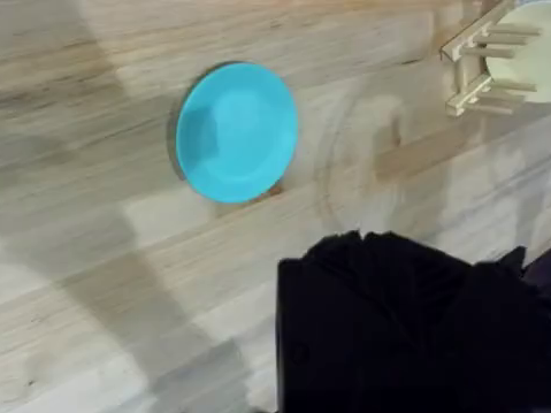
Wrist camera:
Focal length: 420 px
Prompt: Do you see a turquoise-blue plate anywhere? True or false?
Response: true

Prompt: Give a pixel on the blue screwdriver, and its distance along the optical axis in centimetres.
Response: not in the image

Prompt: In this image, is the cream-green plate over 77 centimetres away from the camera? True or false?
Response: false

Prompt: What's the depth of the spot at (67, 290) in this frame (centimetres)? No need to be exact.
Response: about 31 centimetres

